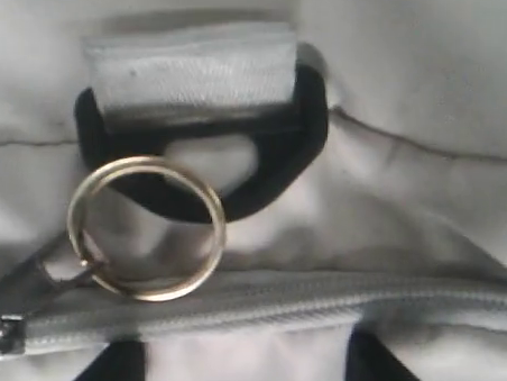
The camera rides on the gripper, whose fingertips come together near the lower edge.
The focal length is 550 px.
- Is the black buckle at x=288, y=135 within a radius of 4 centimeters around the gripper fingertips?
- no
